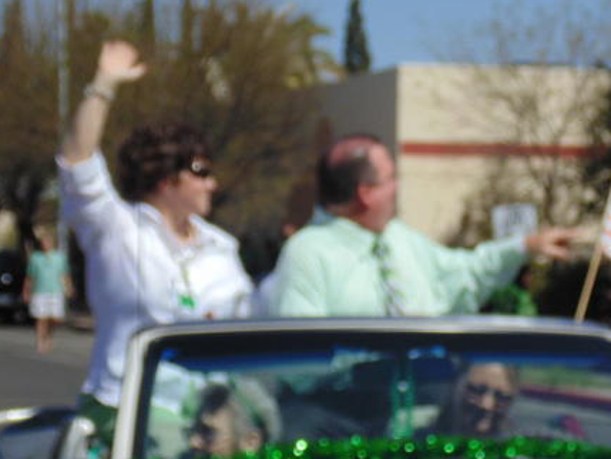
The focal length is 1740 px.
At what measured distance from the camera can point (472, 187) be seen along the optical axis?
133 feet

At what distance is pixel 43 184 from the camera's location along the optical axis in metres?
56.4

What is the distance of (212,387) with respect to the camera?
409 cm

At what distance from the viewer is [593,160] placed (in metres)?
30.8

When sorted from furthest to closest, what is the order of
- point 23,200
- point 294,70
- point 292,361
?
1. point 23,200
2. point 294,70
3. point 292,361

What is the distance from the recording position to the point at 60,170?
5471 mm

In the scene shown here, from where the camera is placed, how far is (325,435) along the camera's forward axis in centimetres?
400

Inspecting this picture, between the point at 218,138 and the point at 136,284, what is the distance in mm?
39353

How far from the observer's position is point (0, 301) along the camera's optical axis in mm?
41186

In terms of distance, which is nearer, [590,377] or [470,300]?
[590,377]

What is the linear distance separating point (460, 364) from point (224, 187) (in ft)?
132

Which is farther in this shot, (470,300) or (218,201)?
(218,201)

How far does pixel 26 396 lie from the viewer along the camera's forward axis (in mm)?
18872

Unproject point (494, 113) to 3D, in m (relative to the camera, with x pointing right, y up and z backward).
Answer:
(4.25, 2.60, -39.04)

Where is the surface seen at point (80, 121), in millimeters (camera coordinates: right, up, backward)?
(-696, 333, -5415)

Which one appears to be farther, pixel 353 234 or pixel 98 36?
pixel 98 36

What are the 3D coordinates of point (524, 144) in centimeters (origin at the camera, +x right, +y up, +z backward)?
(487, 188, -3858)

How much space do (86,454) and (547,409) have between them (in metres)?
1.18

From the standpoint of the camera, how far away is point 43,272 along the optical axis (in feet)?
89.2

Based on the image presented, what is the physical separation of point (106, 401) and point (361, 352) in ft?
4.33

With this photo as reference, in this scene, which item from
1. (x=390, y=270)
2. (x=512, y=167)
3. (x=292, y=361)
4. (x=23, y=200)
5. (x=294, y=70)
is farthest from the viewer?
(x=23, y=200)

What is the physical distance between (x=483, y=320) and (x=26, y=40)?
4636 cm

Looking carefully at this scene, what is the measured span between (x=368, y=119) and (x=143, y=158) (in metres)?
36.3
